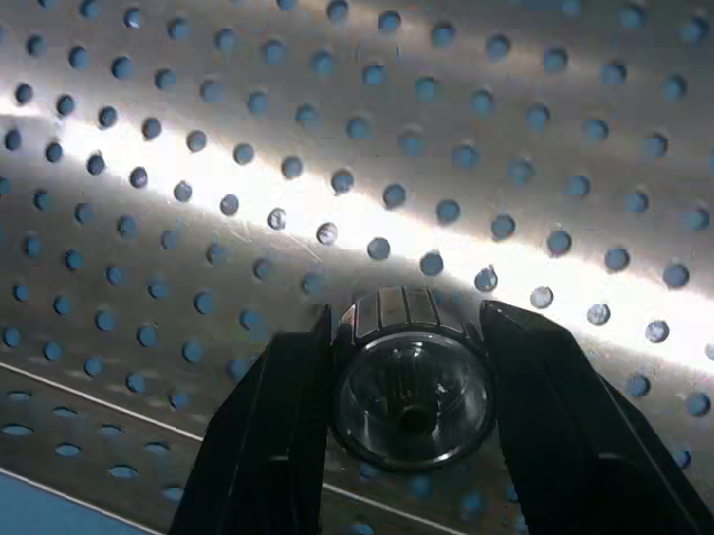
The spot at pixel [166, 491] closer than 7 centimetres to the lens? -> No
What depth would a depth sensor at the camera report for the spot at pixel [36, 204]? No need to be exact. Say it as you would aloud. -> Fourteen centimetres
How far into the scene is the spot at pixel [21, 292], counting from the camera? No need to be exact. Say it as you would aloud. -> Fourteen centimetres
